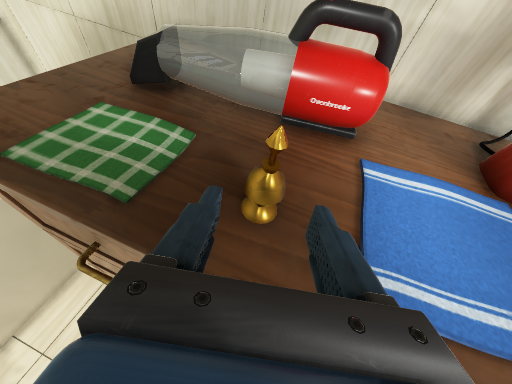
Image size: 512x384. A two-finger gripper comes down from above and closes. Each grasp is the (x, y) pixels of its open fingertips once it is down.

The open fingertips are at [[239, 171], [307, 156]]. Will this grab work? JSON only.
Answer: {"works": true}

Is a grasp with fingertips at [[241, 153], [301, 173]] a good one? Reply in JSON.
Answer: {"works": true}

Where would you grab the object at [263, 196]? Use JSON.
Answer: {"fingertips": [[235, 146], [310, 175]]}

